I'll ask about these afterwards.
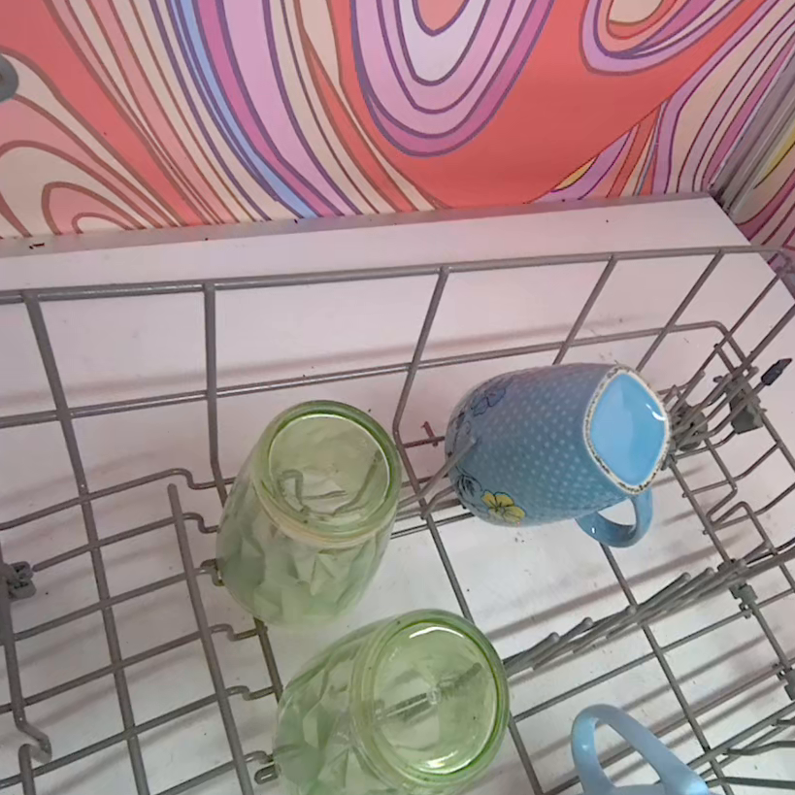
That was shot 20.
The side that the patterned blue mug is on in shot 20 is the right.
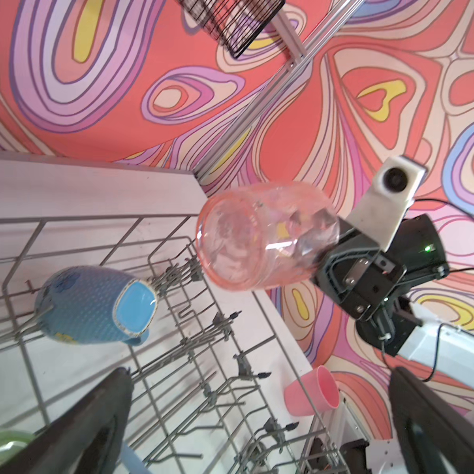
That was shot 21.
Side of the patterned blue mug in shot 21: left.
